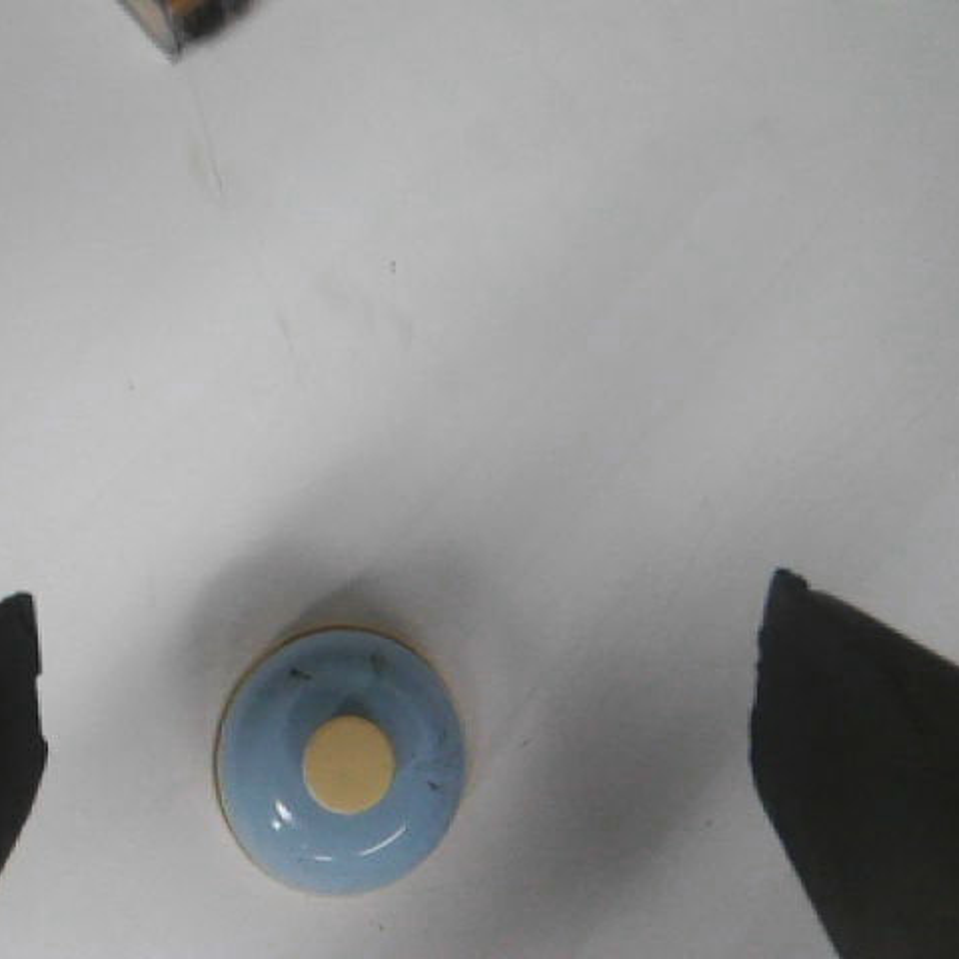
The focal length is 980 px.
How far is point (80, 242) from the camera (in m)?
0.279
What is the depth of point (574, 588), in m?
0.269
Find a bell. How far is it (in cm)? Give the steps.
Location: (344, 758)
Edges: (216, 761), (464, 761)
Size in pixels = 464 - 216 = 248 px
Actual size ≈ 5.8 cm
Depth = focal length * actual size / size in pixels = 980 * 5.8 / 248 = 22.9 cm
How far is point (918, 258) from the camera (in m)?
0.303
